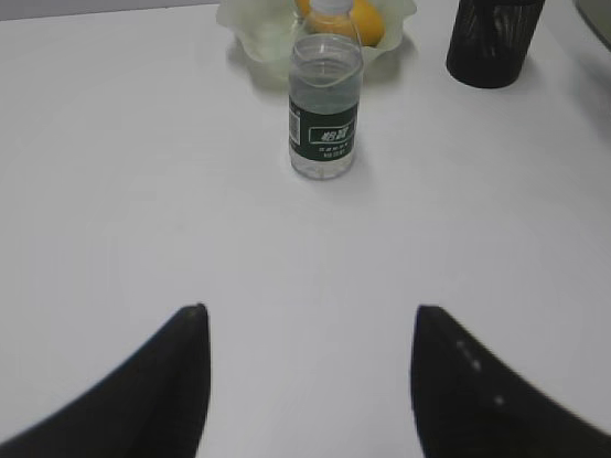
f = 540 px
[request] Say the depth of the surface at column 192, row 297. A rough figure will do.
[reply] I'd say 40 cm.
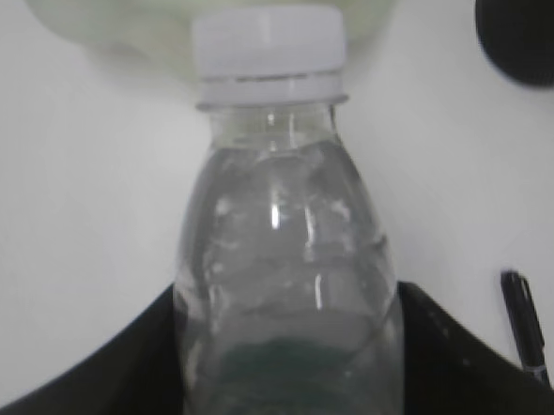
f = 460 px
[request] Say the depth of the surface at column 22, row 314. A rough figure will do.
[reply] I'd say 23 cm.
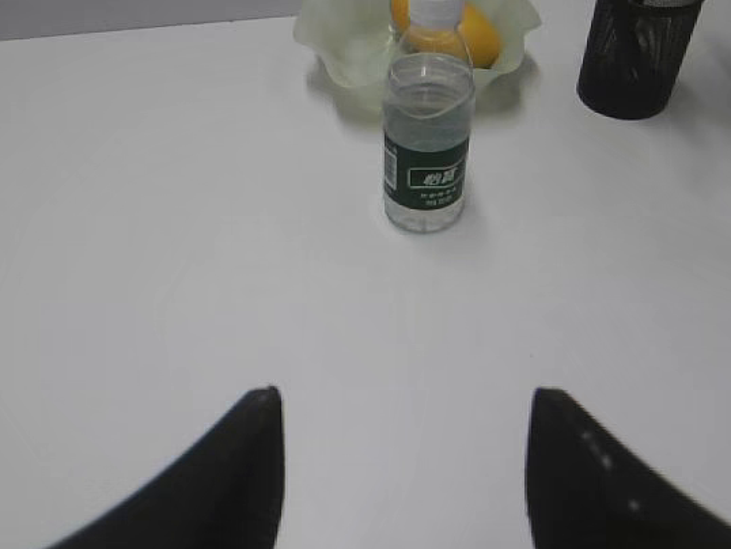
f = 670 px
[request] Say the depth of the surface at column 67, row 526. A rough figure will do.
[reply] I'd say 35 cm.
